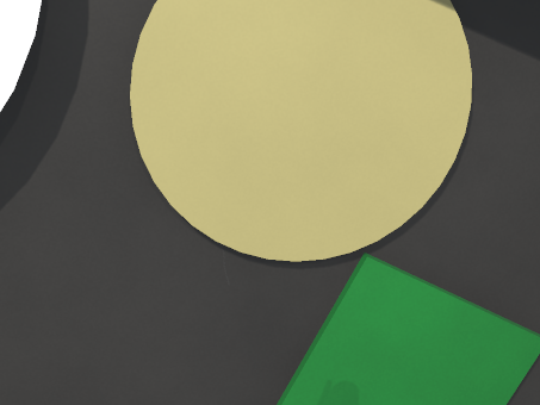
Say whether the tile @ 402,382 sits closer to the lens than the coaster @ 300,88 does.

nope

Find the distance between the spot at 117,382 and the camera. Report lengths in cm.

22.8 cm

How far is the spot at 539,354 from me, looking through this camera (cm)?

24.2 cm

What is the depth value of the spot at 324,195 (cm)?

21.4 cm

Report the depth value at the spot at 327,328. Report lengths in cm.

22.7 cm

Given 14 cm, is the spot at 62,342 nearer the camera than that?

nope

